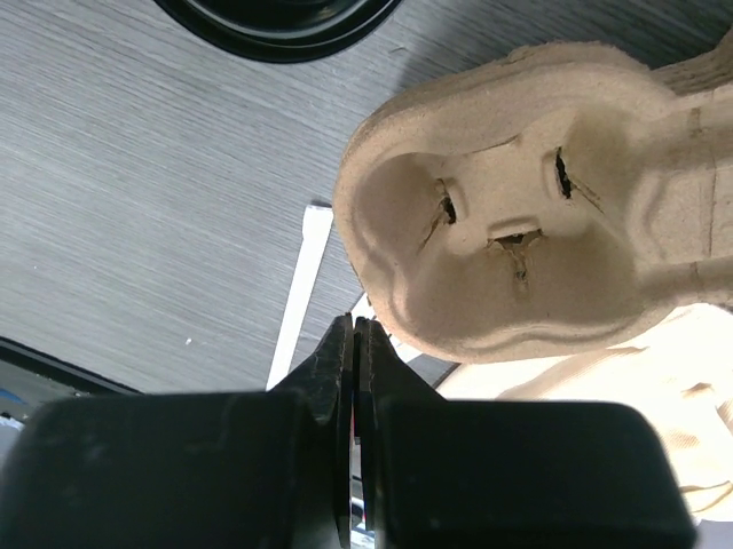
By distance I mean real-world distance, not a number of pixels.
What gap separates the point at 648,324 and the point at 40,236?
32.7 cm

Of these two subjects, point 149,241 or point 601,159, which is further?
point 149,241

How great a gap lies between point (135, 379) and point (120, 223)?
0.164m

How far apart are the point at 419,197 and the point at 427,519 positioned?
13.8 cm

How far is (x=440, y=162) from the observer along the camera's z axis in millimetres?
158

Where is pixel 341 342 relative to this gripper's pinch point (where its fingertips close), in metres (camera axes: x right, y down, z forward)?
(-0.004, -0.001, -0.035)

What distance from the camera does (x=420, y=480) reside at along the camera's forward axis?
1.23 inches

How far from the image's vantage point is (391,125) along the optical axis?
12.0cm

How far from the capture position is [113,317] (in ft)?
1.033

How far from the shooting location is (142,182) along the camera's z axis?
23.5 cm

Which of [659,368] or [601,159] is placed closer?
[601,159]

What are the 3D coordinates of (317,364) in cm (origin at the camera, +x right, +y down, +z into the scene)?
(-1.1, 2.0, 10.0)

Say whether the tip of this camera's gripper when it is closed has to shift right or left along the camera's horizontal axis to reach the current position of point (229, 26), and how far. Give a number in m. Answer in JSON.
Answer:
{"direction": "left", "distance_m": 0.035}

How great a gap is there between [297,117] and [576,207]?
0.120m

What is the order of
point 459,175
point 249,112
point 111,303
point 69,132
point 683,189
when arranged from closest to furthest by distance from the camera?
point 683,189
point 459,175
point 249,112
point 69,132
point 111,303

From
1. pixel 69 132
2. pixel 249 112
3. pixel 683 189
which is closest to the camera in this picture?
pixel 683 189

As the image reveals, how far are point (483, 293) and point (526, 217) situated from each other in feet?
0.107

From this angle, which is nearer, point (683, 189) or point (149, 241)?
point (683, 189)

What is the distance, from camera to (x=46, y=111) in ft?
0.715

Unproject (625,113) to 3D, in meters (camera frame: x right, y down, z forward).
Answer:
(0.066, -0.041, 0.114)

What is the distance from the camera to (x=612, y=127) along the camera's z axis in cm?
12.4

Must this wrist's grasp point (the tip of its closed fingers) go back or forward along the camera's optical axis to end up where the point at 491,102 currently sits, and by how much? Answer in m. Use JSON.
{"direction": "back", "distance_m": 0.036}

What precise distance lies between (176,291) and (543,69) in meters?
0.248

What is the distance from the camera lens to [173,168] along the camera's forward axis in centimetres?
22.5

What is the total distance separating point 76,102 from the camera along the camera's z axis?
0.211 m

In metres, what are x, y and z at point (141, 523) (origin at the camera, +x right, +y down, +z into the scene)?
(-0.015, 0.016, 0.029)

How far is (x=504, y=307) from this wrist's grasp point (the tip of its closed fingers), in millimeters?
57
